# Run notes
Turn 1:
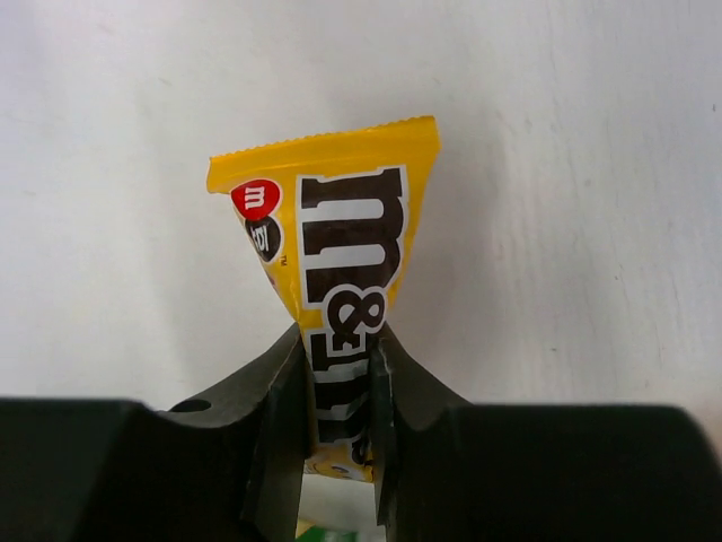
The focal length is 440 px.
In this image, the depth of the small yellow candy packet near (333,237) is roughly 0.11 m.
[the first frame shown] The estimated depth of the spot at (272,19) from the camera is 0.18 m.
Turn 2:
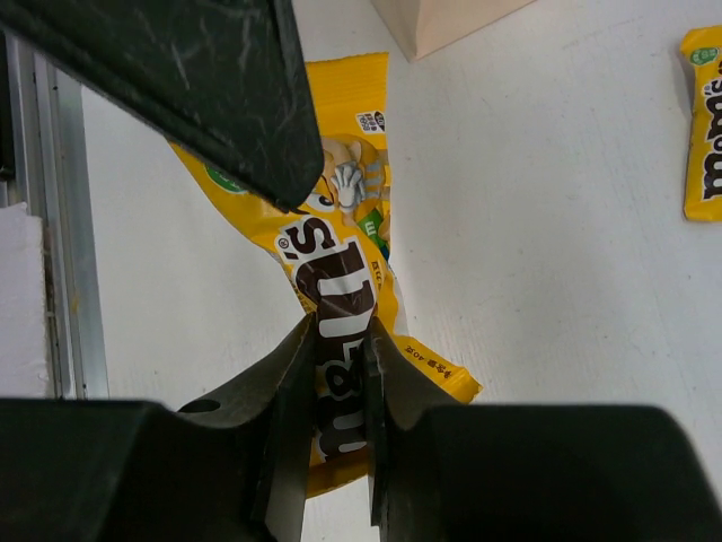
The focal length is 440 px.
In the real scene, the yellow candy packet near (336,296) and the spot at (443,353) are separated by 0.19 m, point to point.
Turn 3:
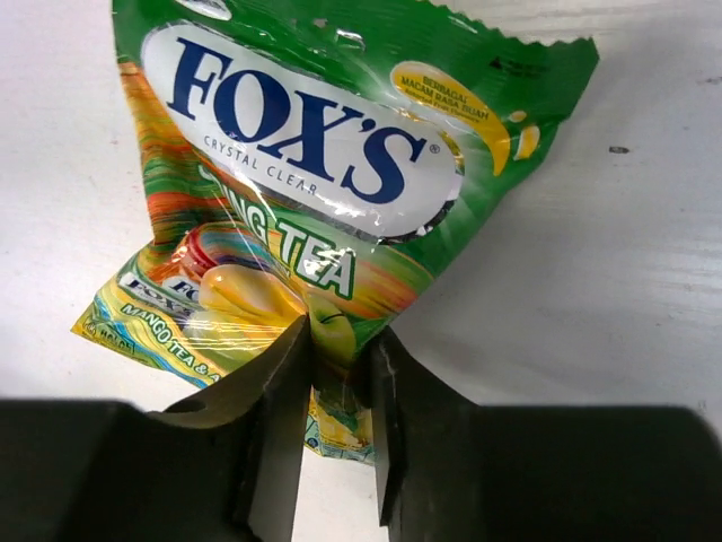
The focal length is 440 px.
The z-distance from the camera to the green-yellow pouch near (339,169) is 0.11 m.
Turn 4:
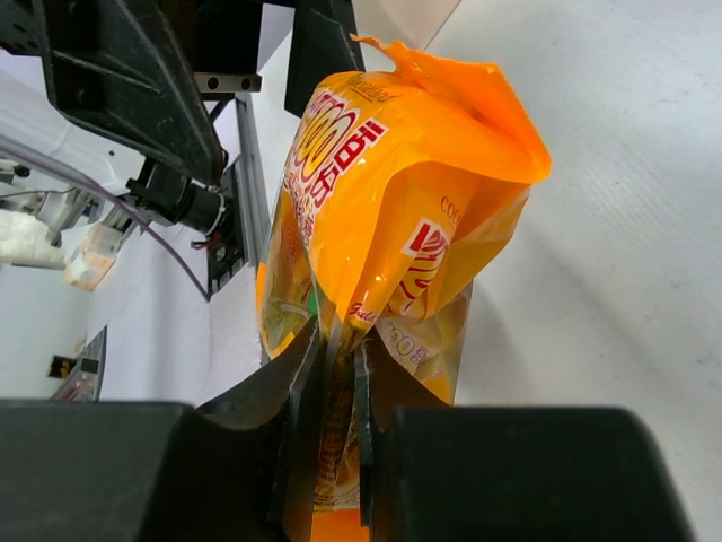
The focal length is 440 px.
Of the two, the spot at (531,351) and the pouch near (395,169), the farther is the spot at (531,351).
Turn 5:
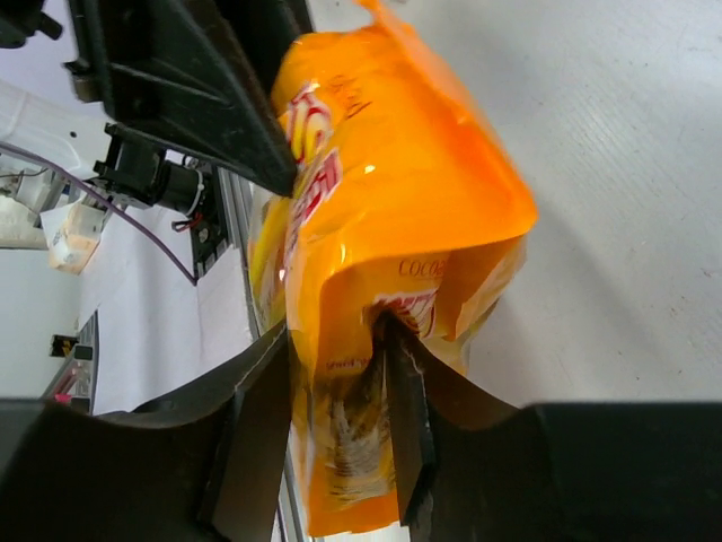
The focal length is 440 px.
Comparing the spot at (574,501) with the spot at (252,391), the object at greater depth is the spot at (252,391).
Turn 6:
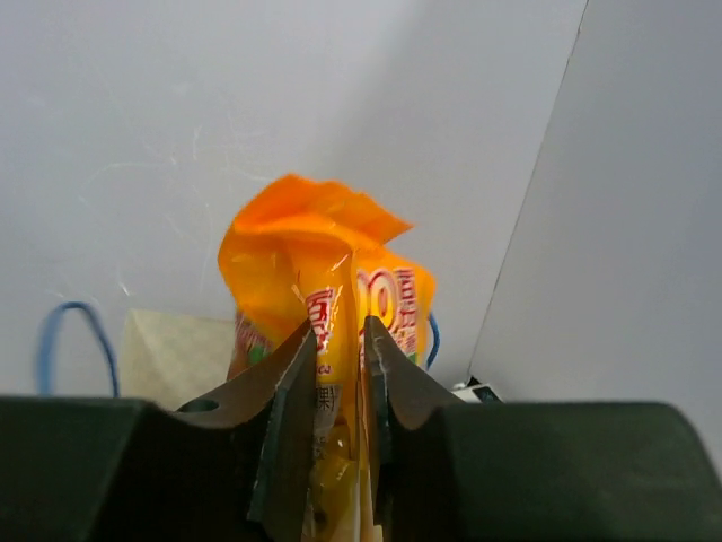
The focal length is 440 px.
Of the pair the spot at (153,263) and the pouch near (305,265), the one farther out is the spot at (153,263).
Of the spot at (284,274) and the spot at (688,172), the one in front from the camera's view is the spot at (284,274).
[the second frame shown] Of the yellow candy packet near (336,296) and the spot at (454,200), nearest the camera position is the yellow candy packet near (336,296).
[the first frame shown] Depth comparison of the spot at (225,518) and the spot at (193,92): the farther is the spot at (193,92).
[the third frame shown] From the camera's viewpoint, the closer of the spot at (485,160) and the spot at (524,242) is the spot at (485,160).
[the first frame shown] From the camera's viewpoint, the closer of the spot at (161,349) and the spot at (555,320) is the spot at (555,320).
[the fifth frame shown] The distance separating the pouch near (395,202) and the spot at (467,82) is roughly 0.26 m.
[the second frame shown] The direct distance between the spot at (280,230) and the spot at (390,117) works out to 0.24 m.
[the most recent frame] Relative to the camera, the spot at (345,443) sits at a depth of 0.12 m.
